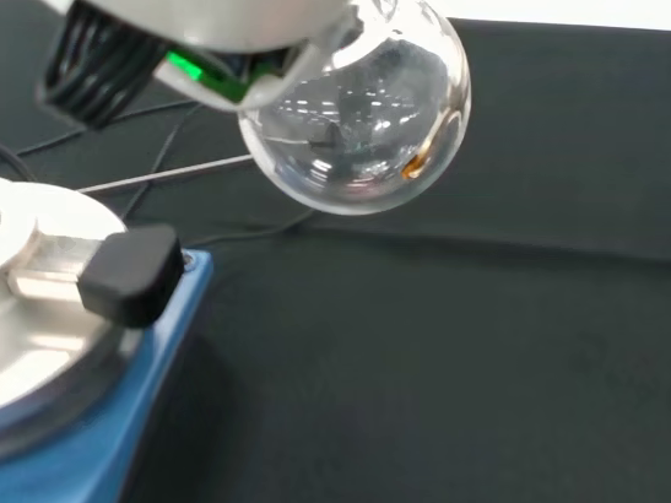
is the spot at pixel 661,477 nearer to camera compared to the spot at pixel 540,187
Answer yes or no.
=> Yes.
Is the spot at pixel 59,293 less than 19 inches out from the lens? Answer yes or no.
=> Yes.
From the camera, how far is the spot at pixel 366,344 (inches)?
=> Around 16.0 inches.
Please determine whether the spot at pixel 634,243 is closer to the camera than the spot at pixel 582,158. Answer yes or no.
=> Yes.
